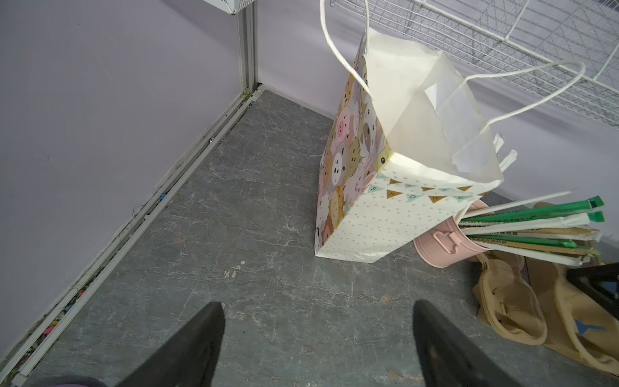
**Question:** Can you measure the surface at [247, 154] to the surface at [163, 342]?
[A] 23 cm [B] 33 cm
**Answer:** B

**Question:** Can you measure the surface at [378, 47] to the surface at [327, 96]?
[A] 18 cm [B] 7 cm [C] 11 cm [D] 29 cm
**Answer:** D

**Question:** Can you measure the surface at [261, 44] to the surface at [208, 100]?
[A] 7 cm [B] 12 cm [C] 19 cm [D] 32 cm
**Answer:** C

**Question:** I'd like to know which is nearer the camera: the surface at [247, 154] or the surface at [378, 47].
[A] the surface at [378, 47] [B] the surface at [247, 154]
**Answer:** A

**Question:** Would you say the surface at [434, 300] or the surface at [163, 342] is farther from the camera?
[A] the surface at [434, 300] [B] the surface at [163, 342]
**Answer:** A

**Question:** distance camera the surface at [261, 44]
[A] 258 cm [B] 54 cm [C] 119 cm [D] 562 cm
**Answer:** B

